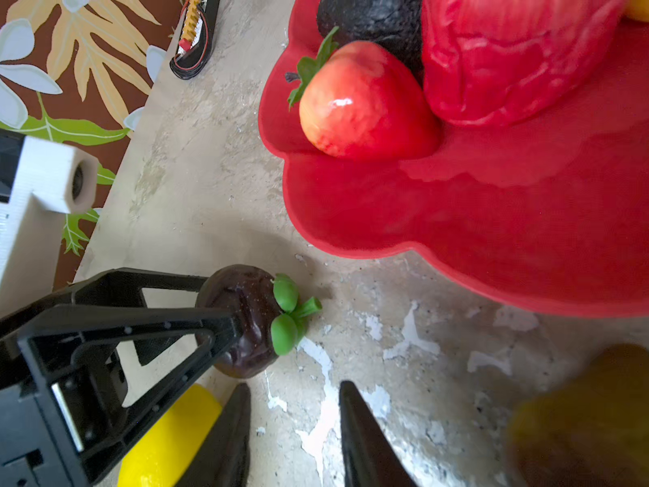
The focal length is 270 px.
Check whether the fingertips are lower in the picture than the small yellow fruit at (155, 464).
No.
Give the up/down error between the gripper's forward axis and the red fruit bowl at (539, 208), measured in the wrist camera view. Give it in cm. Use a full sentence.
The gripper's vertical error to the red fruit bowl at (539, 208), expressed in its own frame, is 4.8 centimeters up.
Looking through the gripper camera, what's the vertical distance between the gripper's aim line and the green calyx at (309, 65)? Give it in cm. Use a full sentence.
Viewed through the wrist-mounted camera, the green calyx at (309, 65) is displaced vertically from the gripper's boresight by 10.1 centimeters up.
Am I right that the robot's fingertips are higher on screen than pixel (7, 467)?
Yes.
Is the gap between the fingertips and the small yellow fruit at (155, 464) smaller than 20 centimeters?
yes
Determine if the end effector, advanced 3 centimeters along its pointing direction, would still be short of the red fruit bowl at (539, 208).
yes
